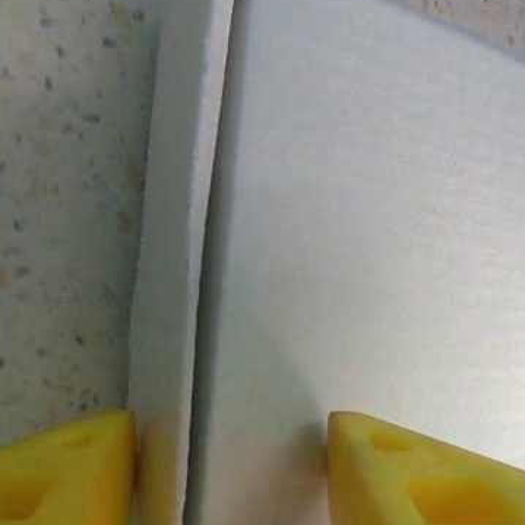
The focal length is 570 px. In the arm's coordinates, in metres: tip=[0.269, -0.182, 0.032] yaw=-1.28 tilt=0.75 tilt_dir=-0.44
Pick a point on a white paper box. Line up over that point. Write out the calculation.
White paper box: at (448, 234)
Going straight down, the gripper lands at: (229, 443)
Error right in the picture ≈ 0.049 m
Error up in the picture ≈ 0.035 m
Picture right, in the arm's axes = (cos(yaw), sin(yaw)) = (cos(-1.28), sin(-1.28)) = (0.287, -0.958)
Picture up, in the arm's axes = (-sin(yaw), cos(yaw)) = (0.958, 0.287)
Move = error right × picture right + error up × picture up = 0.049 × (0.287, -0.958) + 0.035 × (0.958, 0.287) = (0.048, -0.037) m
Target = tip + move = (0.269, -0.182) + (0.048, -0.037) = (0.317, -0.219) m
Length of the move = √(0.048² + (-0.037)²) = 0.061 m
Lined up before moving (within 0.02 m)? 0.061 ≥ 0.02, so no
